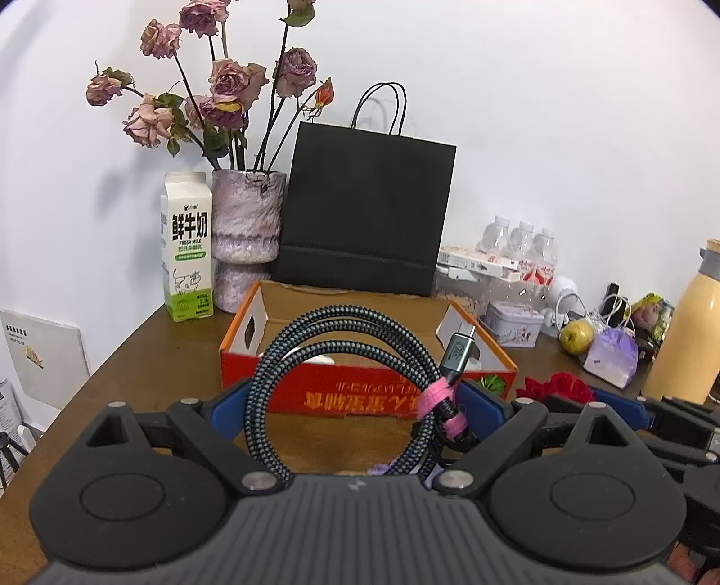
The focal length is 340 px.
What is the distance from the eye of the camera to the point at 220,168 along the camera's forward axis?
47.8 cm

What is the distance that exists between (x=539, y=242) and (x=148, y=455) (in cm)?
73.6

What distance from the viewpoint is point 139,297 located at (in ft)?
2.069

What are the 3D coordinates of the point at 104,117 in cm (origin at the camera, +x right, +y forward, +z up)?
(-54.5, 48.2, 39.0)

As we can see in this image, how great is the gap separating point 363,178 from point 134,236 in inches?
19.34

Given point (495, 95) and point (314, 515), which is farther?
point (495, 95)

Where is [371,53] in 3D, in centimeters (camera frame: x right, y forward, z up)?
(2.5, 49.9, 45.5)

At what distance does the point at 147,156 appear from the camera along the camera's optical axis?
0.531 meters

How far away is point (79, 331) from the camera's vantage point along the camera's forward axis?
64.4 centimetres

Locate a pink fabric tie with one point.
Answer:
(431,397)

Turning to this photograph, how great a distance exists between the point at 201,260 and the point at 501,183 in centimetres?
57.1

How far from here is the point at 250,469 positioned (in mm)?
63

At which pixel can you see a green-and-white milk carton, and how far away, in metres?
(186,251), 0.454 metres

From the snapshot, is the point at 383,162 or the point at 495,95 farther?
the point at 495,95

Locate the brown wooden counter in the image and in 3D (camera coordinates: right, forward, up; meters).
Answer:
(148, 372), at (-0.258, 0.348, -0.090)

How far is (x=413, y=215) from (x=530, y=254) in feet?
0.983

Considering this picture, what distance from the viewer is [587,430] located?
0.228 ft

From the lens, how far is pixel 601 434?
74mm

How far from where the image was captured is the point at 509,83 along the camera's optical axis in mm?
524

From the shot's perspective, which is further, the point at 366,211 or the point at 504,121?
the point at 504,121
